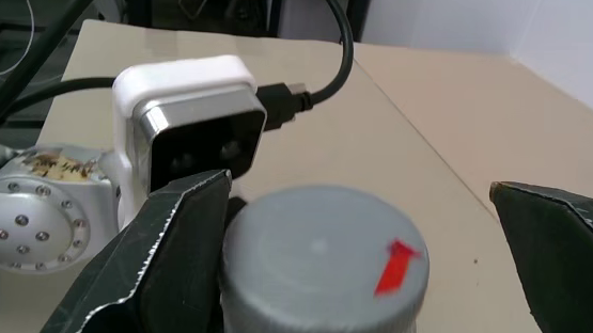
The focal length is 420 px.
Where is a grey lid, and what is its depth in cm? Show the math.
Position in the image: (316, 264)
Edge pixels: (222, 263), (422, 303)
Apparent size = sqrt((422 - 222)**2 + (303 - 263)**2) = 204 px
Physical size ~ 4.2 cm
Distance from the camera = focal length * physical size / apparent size = 420 * 4.2 / 204 = 8.6 cm
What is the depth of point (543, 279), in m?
0.081
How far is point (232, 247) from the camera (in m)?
0.092
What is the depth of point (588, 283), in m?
0.069
